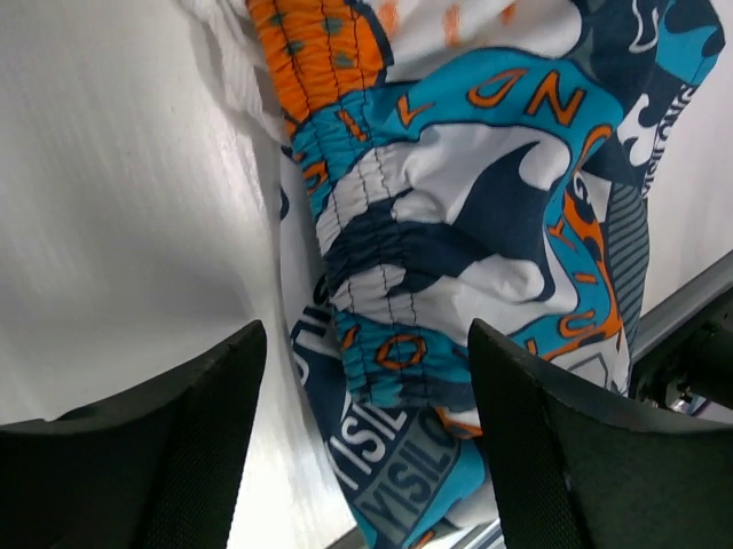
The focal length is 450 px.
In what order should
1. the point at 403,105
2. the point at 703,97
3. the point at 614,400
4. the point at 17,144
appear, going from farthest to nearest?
the point at 703,97
the point at 403,105
the point at 17,144
the point at 614,400

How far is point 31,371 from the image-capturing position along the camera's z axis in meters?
0.121

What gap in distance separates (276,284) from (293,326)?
1.7 centimetres

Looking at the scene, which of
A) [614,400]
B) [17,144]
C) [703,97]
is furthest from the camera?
[703,97]

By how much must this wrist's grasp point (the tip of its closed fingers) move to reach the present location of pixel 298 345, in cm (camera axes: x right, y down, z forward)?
(-2.4, 0.7, 1.1)

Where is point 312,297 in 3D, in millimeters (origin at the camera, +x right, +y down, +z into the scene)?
(-21, 7, 160)

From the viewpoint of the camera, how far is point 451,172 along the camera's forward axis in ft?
0.479

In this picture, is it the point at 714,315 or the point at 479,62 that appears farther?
the point at 714,315

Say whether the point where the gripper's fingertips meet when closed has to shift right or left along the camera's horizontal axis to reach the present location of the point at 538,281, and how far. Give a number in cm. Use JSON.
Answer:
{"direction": "right", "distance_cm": 6.1}

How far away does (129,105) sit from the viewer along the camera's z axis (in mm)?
117

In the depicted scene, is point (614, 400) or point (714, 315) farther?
point (714, 315)

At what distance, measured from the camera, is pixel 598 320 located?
18.0 cm

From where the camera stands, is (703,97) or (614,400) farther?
(703,97)

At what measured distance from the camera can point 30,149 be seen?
0.108m

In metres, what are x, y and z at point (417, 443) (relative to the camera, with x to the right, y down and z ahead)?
(0.017, 0.061, 0.165)

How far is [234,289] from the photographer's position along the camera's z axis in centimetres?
14.7

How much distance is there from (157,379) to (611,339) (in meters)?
0.171

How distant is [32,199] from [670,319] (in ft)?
1.363

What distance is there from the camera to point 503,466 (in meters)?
0.112

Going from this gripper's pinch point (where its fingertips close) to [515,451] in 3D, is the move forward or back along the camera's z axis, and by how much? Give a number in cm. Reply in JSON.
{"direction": "back", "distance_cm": 4.6}

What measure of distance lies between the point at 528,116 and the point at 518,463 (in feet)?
0.375

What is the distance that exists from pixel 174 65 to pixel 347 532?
206 mm

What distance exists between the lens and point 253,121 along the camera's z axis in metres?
0.136

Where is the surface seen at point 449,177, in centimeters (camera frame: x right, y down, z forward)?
(2.6, -3.3, 14.6)

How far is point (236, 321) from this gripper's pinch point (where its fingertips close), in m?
0.043

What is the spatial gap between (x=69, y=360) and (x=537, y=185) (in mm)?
155

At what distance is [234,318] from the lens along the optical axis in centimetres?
15.0
